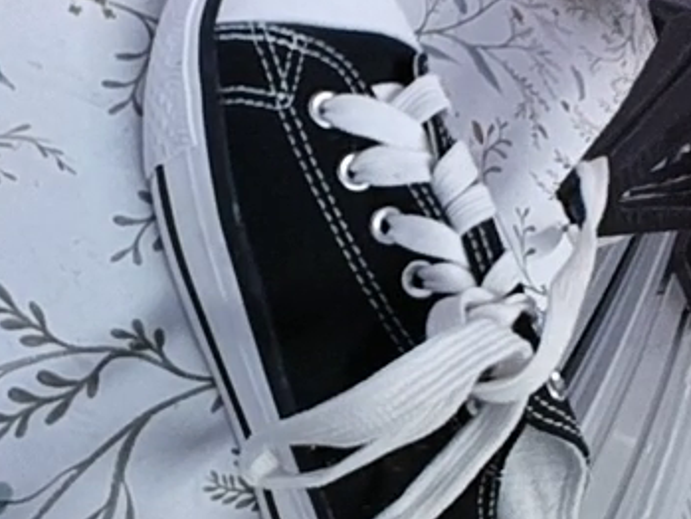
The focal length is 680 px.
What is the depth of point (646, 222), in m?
0.185
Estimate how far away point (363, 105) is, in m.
0.163
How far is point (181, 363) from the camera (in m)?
0.164
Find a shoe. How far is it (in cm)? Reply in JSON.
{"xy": [363, 317], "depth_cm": 16.1}
